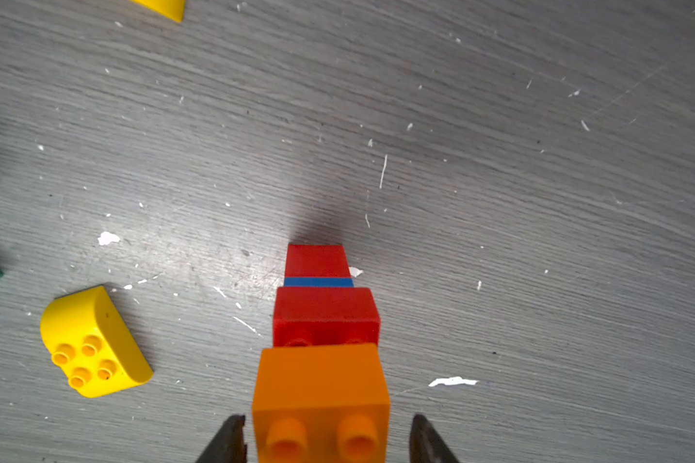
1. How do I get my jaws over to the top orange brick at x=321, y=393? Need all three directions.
0.1 inches left / 1.1 inches up / 0.4 inches back
